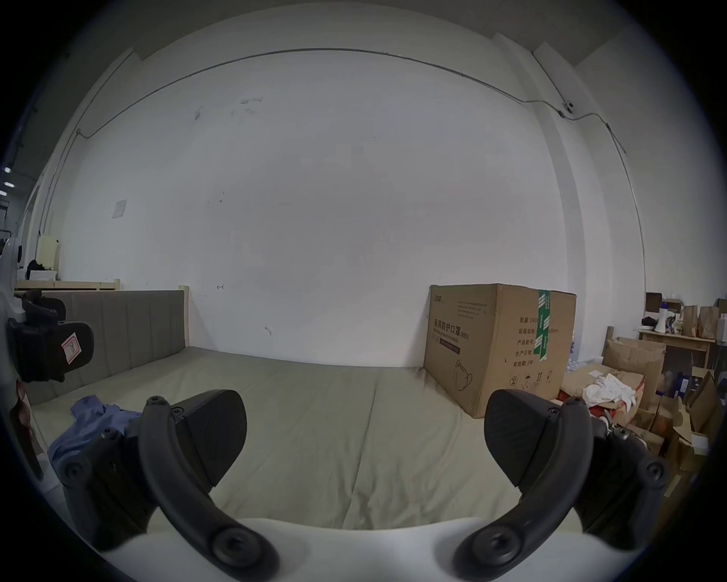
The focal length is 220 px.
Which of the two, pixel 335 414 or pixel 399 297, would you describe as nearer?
pixel 335 414

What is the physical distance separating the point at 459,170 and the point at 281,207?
3.892 feet

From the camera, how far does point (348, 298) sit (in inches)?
46.46

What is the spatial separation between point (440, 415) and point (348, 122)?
5.623 ft

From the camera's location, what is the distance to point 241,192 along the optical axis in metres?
1.113

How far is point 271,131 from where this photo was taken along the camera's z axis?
3.690ft

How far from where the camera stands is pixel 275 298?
3.747ft

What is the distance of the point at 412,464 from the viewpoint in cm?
41.9

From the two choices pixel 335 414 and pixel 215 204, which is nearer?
pixel 335 414

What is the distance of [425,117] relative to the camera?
121.0 cm

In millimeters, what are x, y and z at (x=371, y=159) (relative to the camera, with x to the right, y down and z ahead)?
(52, -824, 1181)

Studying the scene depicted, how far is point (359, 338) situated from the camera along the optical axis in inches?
46.74

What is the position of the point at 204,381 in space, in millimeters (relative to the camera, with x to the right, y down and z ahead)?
(-662, 376, 684)

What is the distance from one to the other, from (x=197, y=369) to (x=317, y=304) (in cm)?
72.3

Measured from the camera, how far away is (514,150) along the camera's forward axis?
49.70 inches

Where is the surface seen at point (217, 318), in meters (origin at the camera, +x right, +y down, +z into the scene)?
(-0.886, 0.164, 1.105)

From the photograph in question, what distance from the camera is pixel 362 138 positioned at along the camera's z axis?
3.857 feet

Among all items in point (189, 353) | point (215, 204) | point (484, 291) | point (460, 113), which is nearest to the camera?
point (484, 291)

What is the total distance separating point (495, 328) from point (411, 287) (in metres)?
0.623

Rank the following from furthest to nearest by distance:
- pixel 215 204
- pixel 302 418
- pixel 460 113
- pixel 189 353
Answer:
1. pixel 460 113
2. pixel 215 204
3. pixel 189 353
4. pixel 302 418

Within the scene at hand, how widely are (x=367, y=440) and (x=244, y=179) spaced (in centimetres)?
149.8

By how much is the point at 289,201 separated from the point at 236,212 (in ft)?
1.134

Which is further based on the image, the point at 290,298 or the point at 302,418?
the point at 290,298
